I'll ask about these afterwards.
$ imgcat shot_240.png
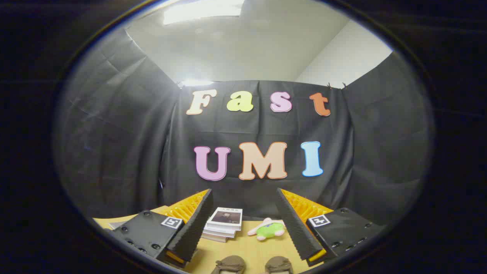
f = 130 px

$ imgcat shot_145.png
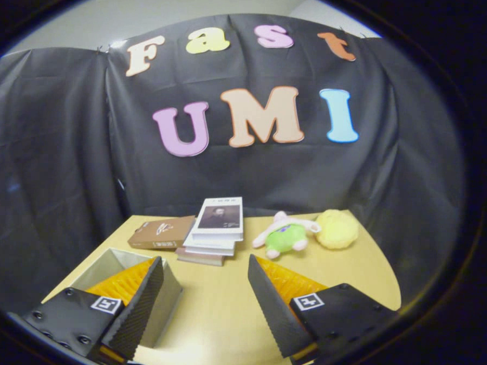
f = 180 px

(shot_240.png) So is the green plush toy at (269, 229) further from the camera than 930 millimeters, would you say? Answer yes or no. no
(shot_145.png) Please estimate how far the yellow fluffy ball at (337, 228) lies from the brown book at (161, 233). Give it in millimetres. around 649 millimeters
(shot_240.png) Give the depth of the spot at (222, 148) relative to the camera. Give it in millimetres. around 1030 millimeters
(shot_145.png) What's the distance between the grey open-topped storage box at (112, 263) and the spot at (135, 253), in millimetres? around 111 millimeters
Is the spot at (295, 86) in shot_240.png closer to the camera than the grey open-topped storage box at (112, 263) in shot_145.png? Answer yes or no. no
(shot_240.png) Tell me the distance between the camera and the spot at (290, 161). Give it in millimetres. around 926 millimeters
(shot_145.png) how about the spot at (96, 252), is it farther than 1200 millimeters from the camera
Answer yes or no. no
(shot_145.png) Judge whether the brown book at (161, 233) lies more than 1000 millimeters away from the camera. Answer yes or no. no
